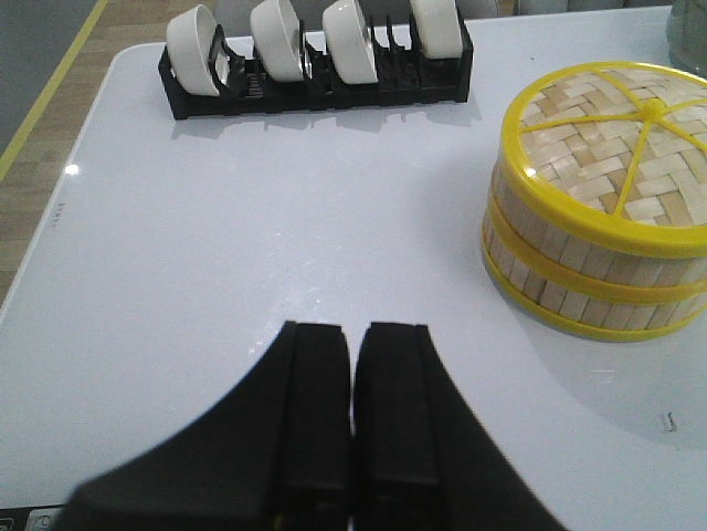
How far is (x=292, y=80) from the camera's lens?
2.384ft

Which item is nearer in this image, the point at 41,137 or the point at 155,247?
the point at 155,247

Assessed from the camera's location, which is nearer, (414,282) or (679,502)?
(679,502)

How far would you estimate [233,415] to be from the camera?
8.0 centimetres

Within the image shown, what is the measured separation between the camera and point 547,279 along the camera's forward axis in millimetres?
464

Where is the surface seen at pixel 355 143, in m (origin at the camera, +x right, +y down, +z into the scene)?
(0.001, -0.124, 0.692)

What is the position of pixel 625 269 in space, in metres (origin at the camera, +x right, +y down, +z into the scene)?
(0.205, 0.022, 0.413)

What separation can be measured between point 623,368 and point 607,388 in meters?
0.026

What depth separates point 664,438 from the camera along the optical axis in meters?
0.422

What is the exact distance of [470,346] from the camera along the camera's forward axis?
48.5 centimetres

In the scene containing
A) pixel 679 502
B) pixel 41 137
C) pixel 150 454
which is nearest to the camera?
pixel 150 454

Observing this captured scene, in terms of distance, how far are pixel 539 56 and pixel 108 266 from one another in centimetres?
65.6

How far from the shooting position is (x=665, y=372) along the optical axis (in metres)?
0.460

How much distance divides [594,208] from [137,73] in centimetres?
70.0

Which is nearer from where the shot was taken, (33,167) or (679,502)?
(679,502)

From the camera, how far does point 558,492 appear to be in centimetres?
40.0

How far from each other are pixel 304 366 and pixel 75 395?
17.81 inches

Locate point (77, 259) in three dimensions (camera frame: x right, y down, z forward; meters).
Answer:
(-0.293, 0.020, 0.577)

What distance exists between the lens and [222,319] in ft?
1.698

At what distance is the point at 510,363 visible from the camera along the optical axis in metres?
0.472

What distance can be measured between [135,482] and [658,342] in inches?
20.12

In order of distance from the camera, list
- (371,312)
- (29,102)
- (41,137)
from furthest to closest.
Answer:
(29,102), (41,137), (371,312)

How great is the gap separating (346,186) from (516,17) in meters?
0.481
